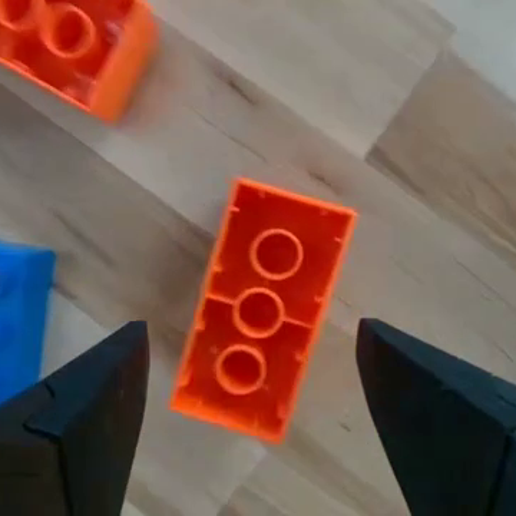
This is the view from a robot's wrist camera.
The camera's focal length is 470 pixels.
The physical width of the orange-yellow block at (285, 230) comes out to 1.3 inches.
The estimated length of the orange-yellow block at (285, 230) is 2.5 inches.
The orange-yellow block at (285, 230) has a depth from the camera of 4.8 inches.
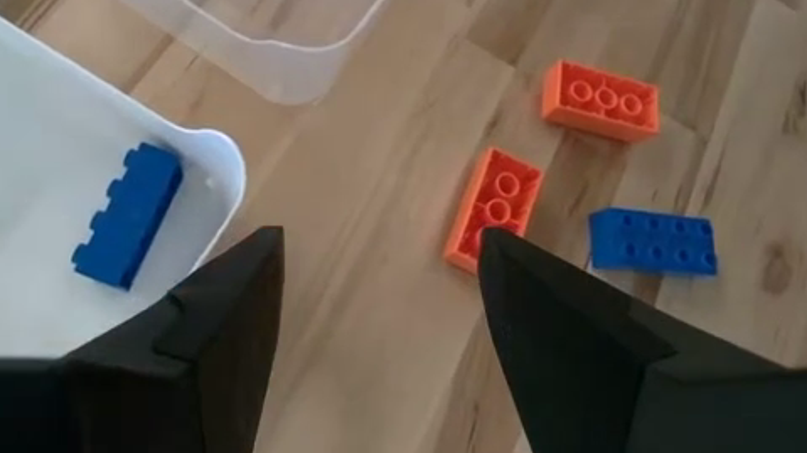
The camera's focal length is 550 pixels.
The physical width of the blue block at (649, 241) comes out to 1.3 inches.
The estimated length of the blue block at (649, 241) is 2.6 inches.
The orange three-stud block at (502, 182) has a depth from the camera of 11.7 inches.
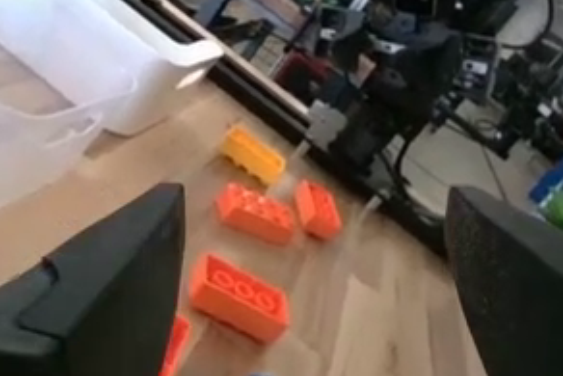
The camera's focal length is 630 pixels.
The physical width of the orange three-stud block at (234, 297) comes out to 1.3 inches.
The estimated length of the orange three-stud block at (234, 297) is 2.7 inches.
The orange three-stud block at (234, 297) has a depth from the camera of 15.1 inches.
